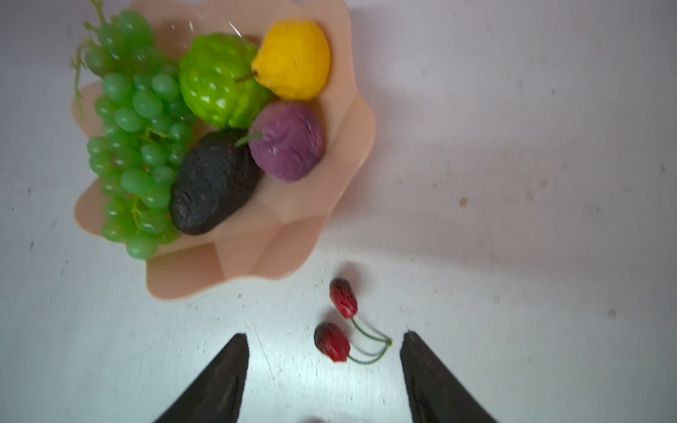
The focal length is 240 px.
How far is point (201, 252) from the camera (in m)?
0.197
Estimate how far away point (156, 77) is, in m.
0.182
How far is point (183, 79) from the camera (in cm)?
17.9
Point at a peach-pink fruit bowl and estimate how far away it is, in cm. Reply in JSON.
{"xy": [256, 252], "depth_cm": 18.4}
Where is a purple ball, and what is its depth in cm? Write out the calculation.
Position in the image: (288, 141)
Opposite edges: (260, 167), (315, 112)
Apparent span = √((315 − 260)² + (167 − 112)²) = 78 px
Real span ≈ 5.8 cm
Depth = focal length × real span / apparent span = 240 × 5.8 / 78 = 17.8 cm
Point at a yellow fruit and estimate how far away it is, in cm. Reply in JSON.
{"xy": [293, 60], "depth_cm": 16.2}
